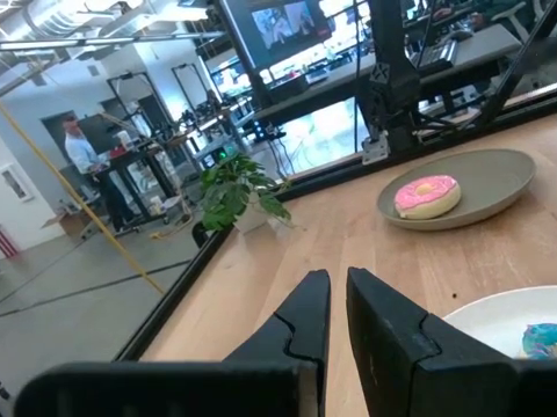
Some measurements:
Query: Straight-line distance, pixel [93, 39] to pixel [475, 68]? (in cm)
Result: approximately 437 centimeters
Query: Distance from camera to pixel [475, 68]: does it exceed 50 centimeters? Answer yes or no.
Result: yes
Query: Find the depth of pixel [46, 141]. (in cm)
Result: approximately 451 centimeters
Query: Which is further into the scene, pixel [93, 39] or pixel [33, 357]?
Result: pixel [93, 39]
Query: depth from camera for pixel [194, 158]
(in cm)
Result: approximately 399 centimeters
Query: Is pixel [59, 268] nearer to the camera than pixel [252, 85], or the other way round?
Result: pixel [252, 85]
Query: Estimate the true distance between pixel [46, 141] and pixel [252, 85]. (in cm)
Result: approximately 430 centimeters
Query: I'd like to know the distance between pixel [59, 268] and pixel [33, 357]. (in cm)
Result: approximately 188 centimeters
